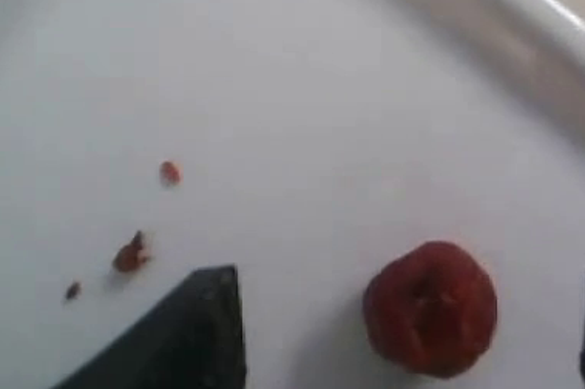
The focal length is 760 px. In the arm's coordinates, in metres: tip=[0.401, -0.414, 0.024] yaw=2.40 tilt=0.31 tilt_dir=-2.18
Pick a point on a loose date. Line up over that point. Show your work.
Loose date: at (431, 307)
Where the gripper would land: (417, 288)
Error right in the picture ~ 0.003 m
Error up in the picture ~ -0.003 m
Picture right, in the arm's axes = (cos(yaw), sin(yaw)) = (cos(2.40), sin(2.40)) = (-0.737, 0.675)
Picture up, in the arm's axes = (-sin(yaw), cos(yaw)) = (-0.675, -0.737)
Move = error right * picture right + error up * picture up = 0.003 * (-0.737, 0.675) + (-0.003) * (-0.675, -0.737) = (0.000, 0.004) m
Target = tip + move = (0.401, -0.414) + (0.000, 0.004) = (0.401, -0.410) m
Length of the move = sqrt(0.000**2 + 0.004**2) = 0.004 m
Lined up before moving (within 0.02 m)? 0.004 < 0.02, so yes
